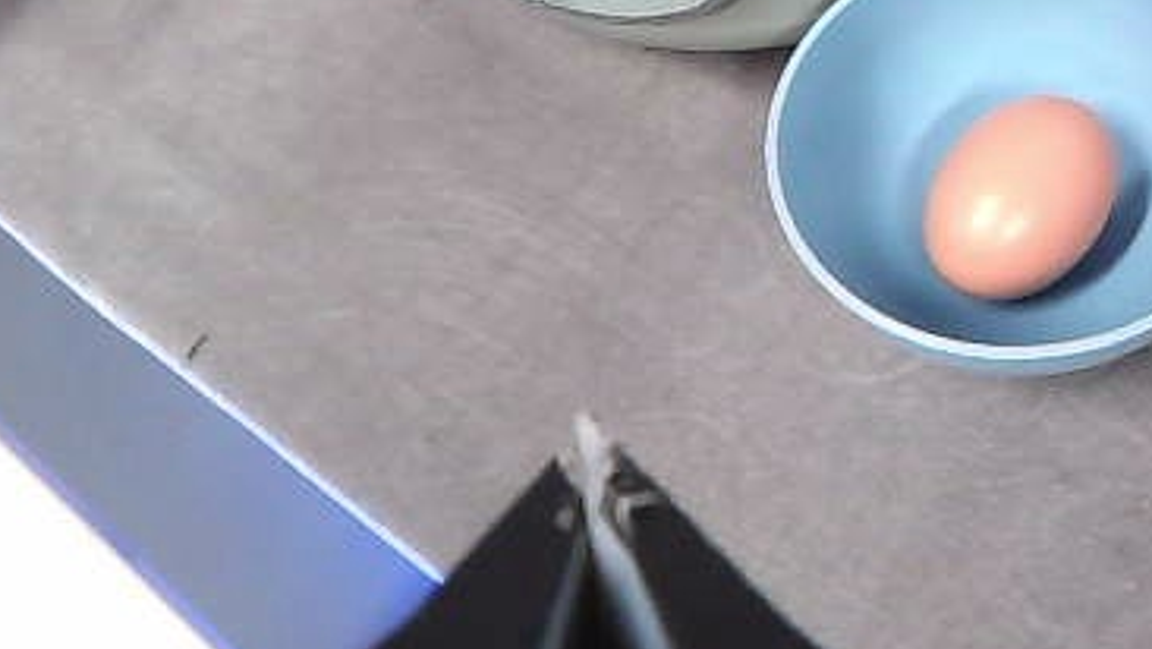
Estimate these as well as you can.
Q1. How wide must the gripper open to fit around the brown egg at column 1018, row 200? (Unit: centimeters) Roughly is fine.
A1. 4 cm

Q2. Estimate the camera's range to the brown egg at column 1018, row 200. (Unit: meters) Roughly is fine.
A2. 0.36 m

